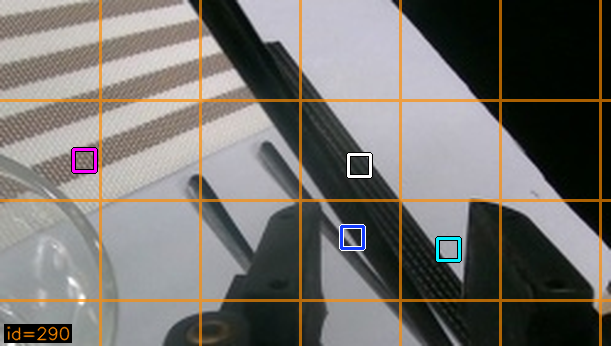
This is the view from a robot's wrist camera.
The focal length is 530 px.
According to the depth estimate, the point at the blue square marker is 10.3 inches from the camera.
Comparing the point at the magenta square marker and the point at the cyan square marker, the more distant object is the point at the cyan square marker.
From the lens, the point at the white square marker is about 11.3 inches away.
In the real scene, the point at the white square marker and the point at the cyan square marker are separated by 2.7 inches, point to point.
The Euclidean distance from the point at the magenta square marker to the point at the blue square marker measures 4.9 inches.
